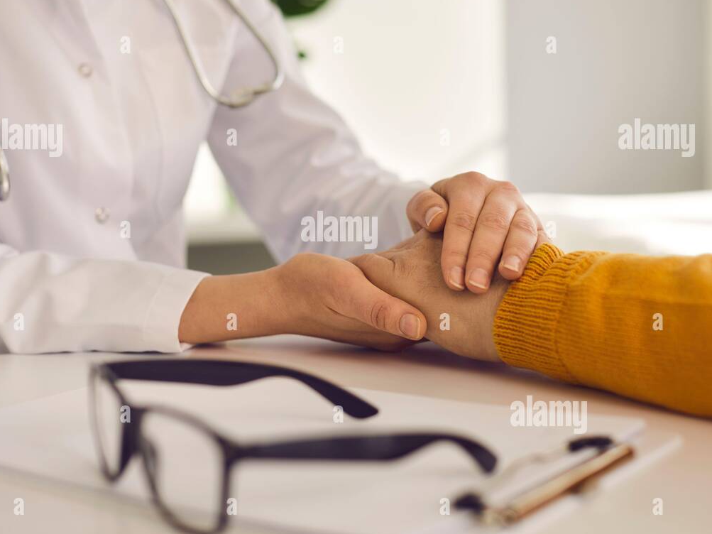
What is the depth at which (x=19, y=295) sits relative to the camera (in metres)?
0.72

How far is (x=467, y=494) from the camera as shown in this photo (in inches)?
13.3

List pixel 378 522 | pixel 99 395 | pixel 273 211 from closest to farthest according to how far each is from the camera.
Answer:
pixel 378 522 → pixel 99 395 → pixel 273 211

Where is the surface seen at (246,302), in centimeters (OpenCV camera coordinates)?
(-9, 3, 70)

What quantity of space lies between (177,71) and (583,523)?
854 millimetres

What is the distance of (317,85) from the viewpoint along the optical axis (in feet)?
10.9

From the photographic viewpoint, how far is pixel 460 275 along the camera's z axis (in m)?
0.63

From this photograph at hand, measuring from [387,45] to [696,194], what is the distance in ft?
6.50

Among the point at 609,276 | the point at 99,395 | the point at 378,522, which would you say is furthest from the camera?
the point at 609,276

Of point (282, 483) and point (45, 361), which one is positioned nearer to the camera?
point (282, 483)

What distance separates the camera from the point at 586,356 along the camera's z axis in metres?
0.53

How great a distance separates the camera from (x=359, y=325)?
0.68m

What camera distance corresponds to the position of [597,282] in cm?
54

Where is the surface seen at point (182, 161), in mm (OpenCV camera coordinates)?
(-229, -139, 1080)

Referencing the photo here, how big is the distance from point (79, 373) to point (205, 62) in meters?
0.58

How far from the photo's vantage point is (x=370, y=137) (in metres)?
3.35

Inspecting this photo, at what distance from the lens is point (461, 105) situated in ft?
11.2

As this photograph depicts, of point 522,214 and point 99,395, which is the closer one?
point 99,395

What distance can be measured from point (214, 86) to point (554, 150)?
2.46 m

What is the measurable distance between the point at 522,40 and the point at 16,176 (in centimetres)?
275

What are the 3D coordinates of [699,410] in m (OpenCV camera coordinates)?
(0.20, 0.08, 0.48)

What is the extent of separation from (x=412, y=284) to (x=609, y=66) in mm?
2856
